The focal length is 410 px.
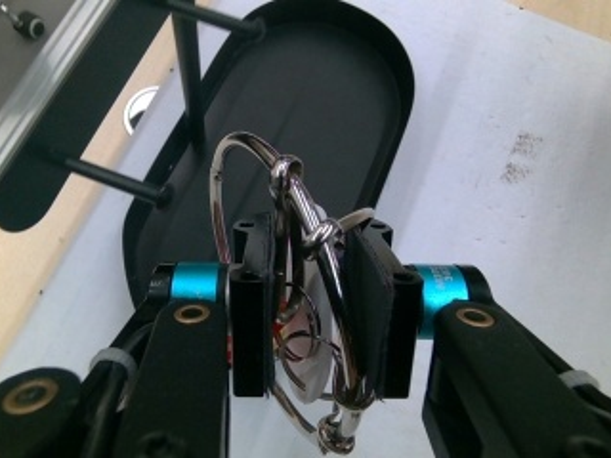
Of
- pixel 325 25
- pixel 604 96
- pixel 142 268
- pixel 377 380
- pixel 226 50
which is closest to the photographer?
pixel 377 380

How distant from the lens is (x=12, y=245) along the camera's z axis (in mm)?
296

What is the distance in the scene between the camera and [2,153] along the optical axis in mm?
920

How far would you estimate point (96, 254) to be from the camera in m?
0.288

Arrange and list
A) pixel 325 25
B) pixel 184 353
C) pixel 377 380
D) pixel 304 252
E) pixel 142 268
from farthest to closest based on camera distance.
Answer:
pixel 325 25 > pixel 142 268 > pixel 304 252 > pixel 377 380 > pixel 184 353

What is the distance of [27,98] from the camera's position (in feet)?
3.160

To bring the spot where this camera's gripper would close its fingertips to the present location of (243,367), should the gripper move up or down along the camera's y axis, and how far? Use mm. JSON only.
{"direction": "down", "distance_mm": 21}

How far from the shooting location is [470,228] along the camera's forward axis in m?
0.332

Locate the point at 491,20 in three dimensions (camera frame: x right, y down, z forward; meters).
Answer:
(0.166, -0.188, 0.386)

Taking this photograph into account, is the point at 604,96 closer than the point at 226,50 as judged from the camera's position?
No

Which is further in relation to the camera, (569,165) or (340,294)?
(569,165)

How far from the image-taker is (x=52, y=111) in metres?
0.113

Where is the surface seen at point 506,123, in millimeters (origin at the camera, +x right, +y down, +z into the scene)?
(167, -89, 361)

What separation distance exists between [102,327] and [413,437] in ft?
0.745

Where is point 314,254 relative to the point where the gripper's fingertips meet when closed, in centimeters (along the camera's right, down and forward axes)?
(0.2, 0.0, -0.7)

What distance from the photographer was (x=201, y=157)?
12.38 inches

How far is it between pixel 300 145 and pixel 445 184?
0.119 meters

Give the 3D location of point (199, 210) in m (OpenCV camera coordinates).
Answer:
(-0.080, -0.014, 0.305)

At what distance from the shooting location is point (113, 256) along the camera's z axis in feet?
0.952

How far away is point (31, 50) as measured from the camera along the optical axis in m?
0.992

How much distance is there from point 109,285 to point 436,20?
35.5 cm

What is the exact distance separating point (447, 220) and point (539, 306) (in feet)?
0.299

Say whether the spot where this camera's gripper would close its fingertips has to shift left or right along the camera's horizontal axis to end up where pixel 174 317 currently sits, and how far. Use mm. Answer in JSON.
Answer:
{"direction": "left", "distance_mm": 23}

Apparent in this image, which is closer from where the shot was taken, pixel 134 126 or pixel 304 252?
pixel 304 252

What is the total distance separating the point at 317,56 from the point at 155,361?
13.34 inches

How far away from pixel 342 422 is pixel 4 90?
120.6 centimetres

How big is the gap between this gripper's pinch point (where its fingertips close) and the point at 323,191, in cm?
21.2
